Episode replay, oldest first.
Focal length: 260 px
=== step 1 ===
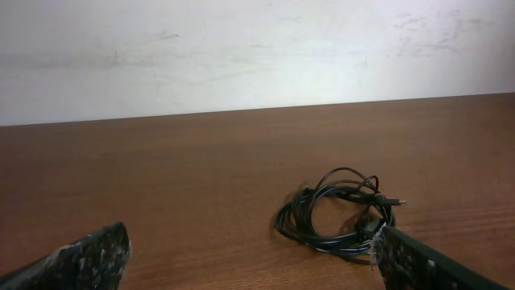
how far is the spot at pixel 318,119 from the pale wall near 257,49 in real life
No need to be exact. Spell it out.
twenty-one centimetres
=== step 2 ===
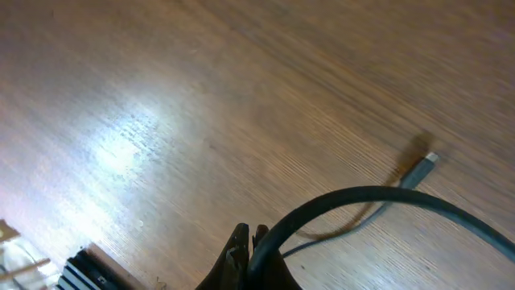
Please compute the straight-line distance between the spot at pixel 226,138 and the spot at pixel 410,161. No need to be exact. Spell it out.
fifteen centimetres
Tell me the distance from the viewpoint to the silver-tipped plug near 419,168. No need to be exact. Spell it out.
nineteen centimetres
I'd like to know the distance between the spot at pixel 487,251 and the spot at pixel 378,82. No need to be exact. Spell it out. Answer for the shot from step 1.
forty-seven centimetres
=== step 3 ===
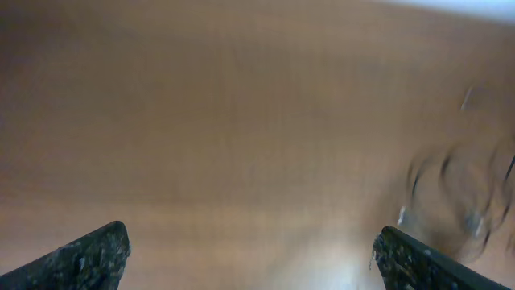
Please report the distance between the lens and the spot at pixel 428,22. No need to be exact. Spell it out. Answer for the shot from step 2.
seventeen centimetres
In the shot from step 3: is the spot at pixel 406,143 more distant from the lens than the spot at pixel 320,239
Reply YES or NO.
YES
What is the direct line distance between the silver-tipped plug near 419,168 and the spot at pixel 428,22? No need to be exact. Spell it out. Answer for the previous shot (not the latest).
ten centimetres
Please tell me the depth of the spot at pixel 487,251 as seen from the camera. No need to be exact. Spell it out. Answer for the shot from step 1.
twenty-nine centimetres
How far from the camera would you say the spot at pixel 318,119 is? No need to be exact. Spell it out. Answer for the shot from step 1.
fifty-nine centimetres
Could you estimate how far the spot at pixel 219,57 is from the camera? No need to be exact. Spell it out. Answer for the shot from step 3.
forty-one centimetres
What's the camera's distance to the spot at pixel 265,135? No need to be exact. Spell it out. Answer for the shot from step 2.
twenty-two centimetres
